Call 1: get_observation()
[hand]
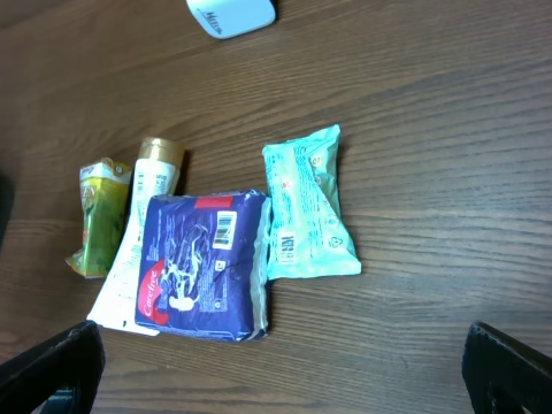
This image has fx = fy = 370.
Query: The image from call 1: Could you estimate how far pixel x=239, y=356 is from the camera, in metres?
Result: Looks like 0.356 metres.
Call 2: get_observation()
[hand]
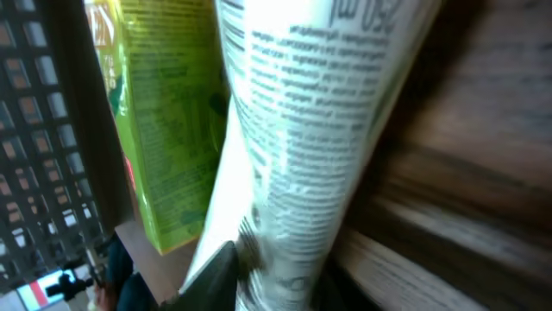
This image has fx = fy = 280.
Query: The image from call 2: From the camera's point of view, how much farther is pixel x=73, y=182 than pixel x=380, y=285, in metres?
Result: 0.233 metres behind.
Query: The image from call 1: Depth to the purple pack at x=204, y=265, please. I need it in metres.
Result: About 0.320 metres from the camera.
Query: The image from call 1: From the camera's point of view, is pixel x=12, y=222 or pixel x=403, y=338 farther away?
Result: Pixel x=12, y=222 is further.
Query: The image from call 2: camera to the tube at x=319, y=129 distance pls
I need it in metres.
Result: It's roughly 0.057 metres from the lens.
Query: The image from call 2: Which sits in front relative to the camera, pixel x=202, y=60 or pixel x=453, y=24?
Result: That's pixel x=453, y=24.
